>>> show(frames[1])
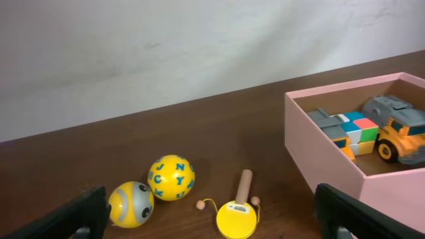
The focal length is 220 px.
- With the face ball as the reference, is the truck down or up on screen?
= up
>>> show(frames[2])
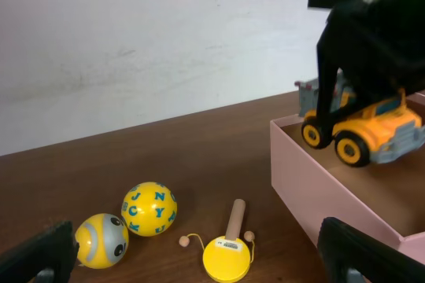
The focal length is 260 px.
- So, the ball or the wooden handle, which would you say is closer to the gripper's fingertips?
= ball
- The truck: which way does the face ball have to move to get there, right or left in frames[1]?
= right
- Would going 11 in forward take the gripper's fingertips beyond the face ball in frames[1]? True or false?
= True.
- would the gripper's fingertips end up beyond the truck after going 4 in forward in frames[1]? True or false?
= False.
